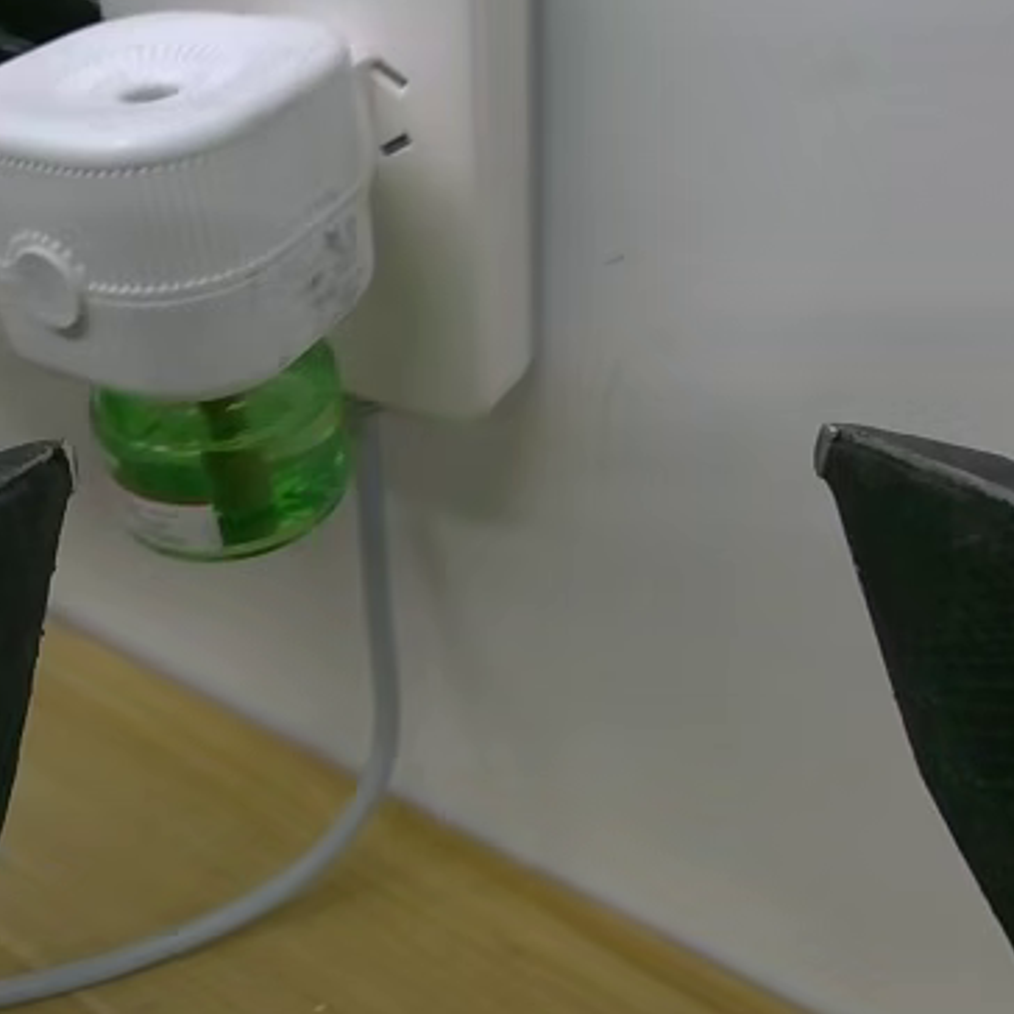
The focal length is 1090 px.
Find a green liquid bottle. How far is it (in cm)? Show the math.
Location: (221, 466)
Endpoints: (114, 484), (349, 437)
Span in the image = sqrt((349 - 114)**2 + (484 - 437)**2) = 240 px
Real span ~ 4.2 cm
Distance from the camera = focal length * real span / span in the image = 1090 * 4.2 / 240 = 19.1 cm
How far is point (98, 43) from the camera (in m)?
0.174
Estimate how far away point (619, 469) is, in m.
0.239
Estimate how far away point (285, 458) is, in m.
0.181
